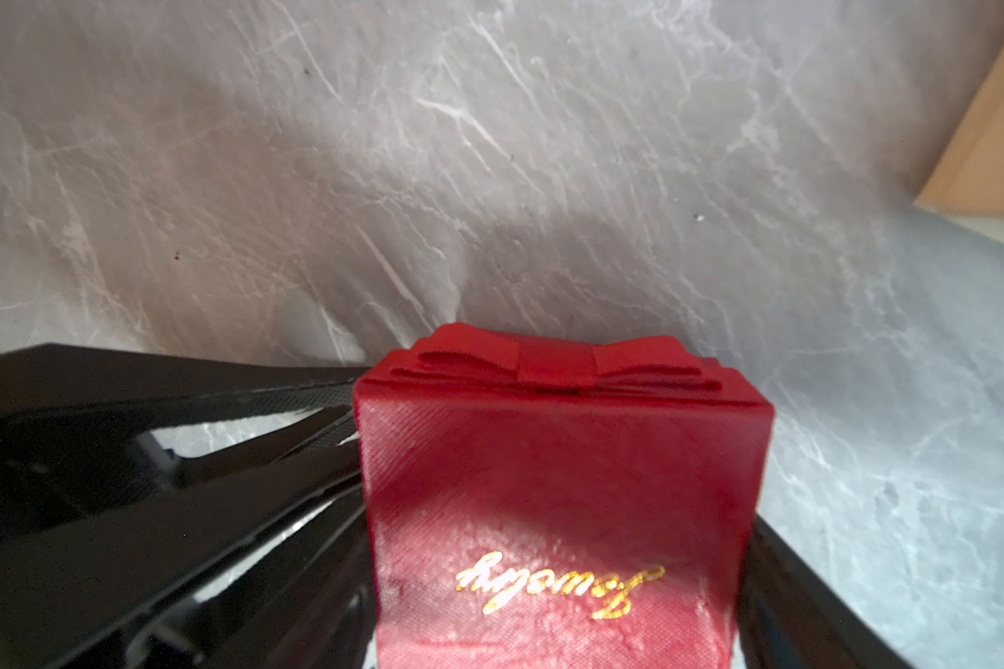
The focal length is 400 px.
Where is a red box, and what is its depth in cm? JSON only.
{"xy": [565, 467], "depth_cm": 8.2}
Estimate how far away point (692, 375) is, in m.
0.083
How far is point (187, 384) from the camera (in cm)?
9.6
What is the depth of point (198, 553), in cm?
7.2
